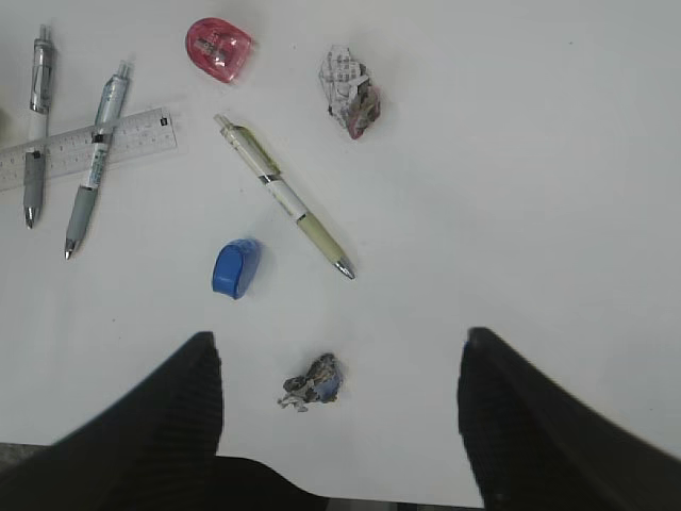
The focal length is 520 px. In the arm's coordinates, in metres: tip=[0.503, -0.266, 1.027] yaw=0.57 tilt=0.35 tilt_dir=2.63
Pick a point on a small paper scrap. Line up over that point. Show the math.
Small paper scrap: pixel (351, 93)
Spot straight below the gripper: (390, 231)
Error right in the image ≈ -0.027 m
Error up in the image ≈ 0.095 m
Image right, in the arm's axes = (cos(yaw), sin(yaw)) = (cos(0.57), sin(0.57)) = (0.842, 0.540)
Image up, in the arm's axes = (-sin(yaw), cos(yaw)) = (-0.540, 0.842)
Move = error right * image right + error up * image up = -0.027 * (0.842, 0.540) + 0.095 * (-0.540, 0.842) = (-0.074, 0.065) m
Goal = tip + move = (0.503, -0.266) + (-0.074, 0.065) = (0.429, -0.201) m
Distance to move = sqrt((-0.074)^2 + 0.065^2) = 0.098 m
Lined up before the move (within 0.02 m)? 0.098 >= 0.02, so no
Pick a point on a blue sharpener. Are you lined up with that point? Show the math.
Blue sharpener: pixel (237, 261)
Spot straight below the gripper: (390, 231)
Error right in the image ≈ -0.097 m
Error up in the image ≈ -0.016 m
Image right, in the arm's axes = (cos(yaw), sin(yaw)) = (cos(0.57), sin(0.57)) = (0.842, 0.540)
Image up, in the arm's axes = (-sin(yaw), cos(yaw)) = (-0.540, 0.842)
Move = error right * image right + error up * image up = -0.097 * (0.842, 0.540) + (-0.016) * (-0.540, 0.842) = (-0.073, -0.066) m
Goal = tip + move = (0.503, -0.266) + (-0.073, -0.066) = (0.430, -0.332) m
Distance to move = sqrt((-0.073)^2 + (-0.066)^2) = 0.098 m
Lined up (within 0.02 m)? 0.098 >= 0.02, so no
